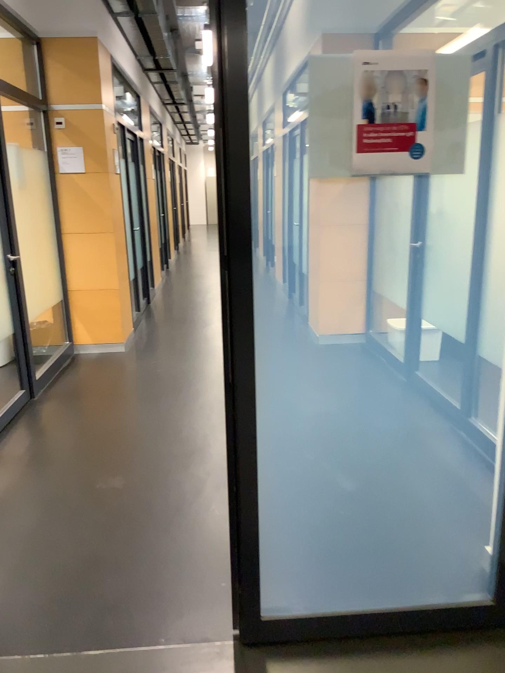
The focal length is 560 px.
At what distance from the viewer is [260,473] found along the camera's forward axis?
1620 mm

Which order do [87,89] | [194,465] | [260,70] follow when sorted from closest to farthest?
1. [260,70]
2. [194,465]
3. [87,89]

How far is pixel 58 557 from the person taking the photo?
224 centimetres

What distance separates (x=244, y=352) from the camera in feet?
5.11

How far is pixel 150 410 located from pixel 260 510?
7.14ft

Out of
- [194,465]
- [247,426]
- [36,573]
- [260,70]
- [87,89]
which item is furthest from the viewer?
[87,89]

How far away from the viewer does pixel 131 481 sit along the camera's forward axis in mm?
2809

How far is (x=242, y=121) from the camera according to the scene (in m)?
1.39

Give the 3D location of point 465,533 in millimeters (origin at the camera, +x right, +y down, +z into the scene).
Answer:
(662, 633, 1723)

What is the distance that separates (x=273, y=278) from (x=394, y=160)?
433 millimetres

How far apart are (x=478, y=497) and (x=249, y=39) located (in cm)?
143

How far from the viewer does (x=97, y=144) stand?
465cm

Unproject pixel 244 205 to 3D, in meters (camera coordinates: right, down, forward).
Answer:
(-0.02, -0.32, 1.45)

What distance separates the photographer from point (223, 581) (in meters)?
2.08

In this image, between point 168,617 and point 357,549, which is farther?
point 168,617

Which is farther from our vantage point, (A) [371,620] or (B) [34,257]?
(B) [34,257]

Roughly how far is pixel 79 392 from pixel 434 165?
329 centimetres

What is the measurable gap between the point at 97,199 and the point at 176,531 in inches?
127

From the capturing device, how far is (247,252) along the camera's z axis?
149 centimetres

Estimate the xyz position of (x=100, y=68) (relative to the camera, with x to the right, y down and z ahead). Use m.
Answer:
(-1.24, -2.13, 4.55)

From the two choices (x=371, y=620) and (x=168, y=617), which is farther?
(x=168, y=617)

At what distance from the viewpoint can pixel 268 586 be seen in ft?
5.67

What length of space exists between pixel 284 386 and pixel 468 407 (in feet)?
1.77
